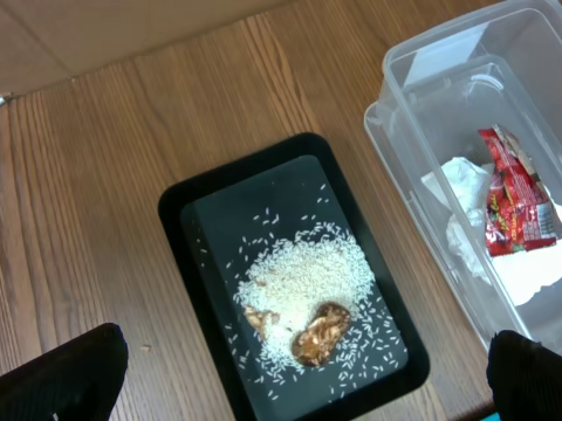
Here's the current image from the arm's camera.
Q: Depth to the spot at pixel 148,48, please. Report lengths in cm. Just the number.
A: 46.5
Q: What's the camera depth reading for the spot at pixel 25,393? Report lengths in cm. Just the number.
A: 6.6
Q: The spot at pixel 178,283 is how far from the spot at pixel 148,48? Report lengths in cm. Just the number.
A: 28.1
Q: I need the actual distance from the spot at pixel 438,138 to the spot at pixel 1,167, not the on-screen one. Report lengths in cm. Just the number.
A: 49.6
